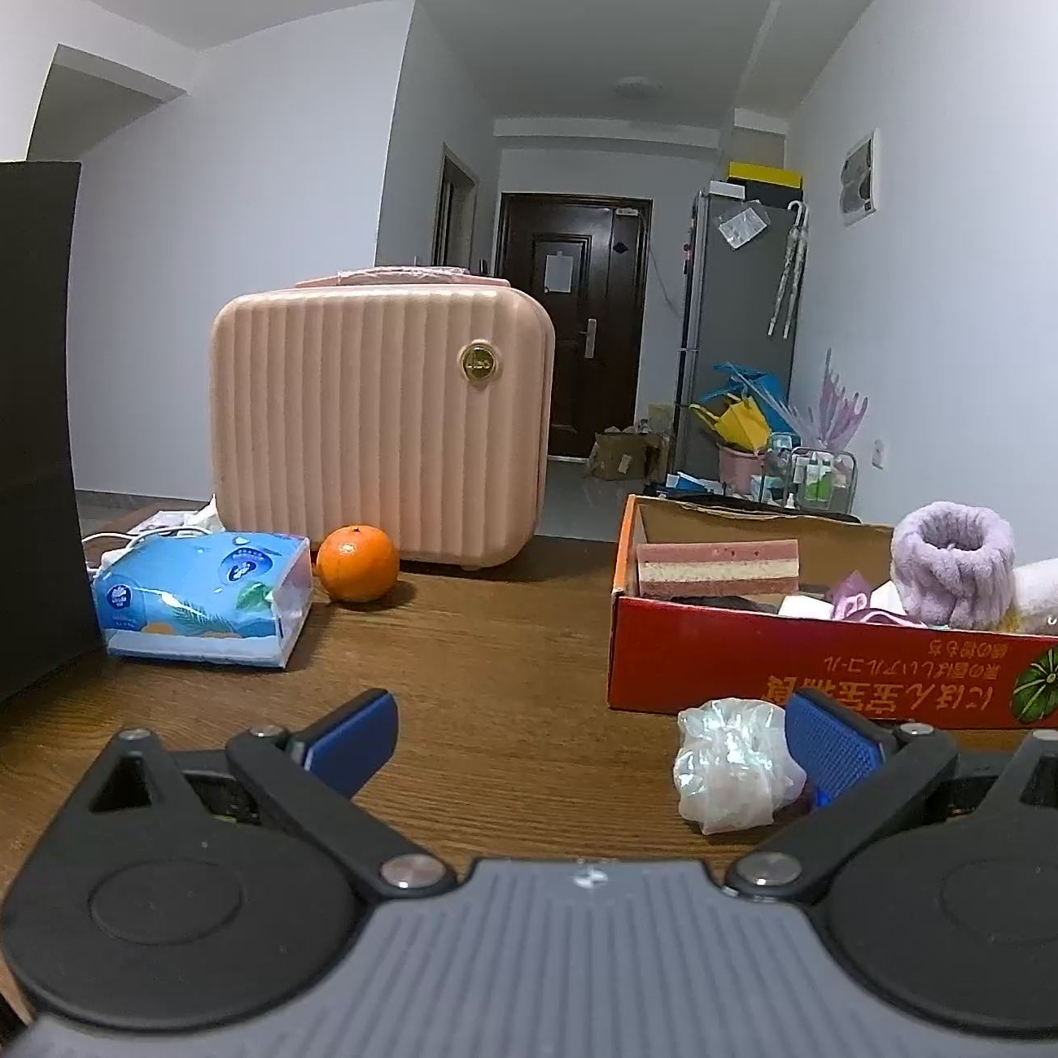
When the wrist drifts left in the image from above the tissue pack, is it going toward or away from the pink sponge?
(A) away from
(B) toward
(A)
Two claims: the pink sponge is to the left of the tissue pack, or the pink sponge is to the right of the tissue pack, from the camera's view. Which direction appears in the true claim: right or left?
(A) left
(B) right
(B)
